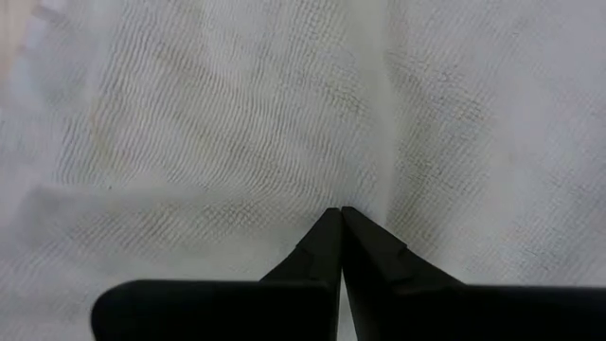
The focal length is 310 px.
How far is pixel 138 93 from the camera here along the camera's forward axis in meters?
0.10

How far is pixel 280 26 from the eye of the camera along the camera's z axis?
10.2 cm

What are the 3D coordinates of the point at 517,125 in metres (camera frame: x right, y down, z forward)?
(0.077, -0.018, 0.110)

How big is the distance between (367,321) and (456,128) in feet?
0.24

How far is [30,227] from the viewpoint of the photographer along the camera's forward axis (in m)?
0.11

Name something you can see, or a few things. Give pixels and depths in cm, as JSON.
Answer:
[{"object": "white towel", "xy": [237, 123], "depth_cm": 10.5}]

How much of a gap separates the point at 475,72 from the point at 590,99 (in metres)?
0.04

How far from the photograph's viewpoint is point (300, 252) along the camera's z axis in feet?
0.24

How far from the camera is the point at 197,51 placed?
10.3 cm

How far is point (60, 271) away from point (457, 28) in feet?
0.55

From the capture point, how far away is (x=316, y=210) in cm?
11.1

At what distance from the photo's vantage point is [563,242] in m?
0.11

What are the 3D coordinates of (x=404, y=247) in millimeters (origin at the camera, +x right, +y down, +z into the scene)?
(24, 18, 74)

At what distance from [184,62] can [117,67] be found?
0.02 metres

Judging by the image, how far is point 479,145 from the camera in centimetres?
11.0
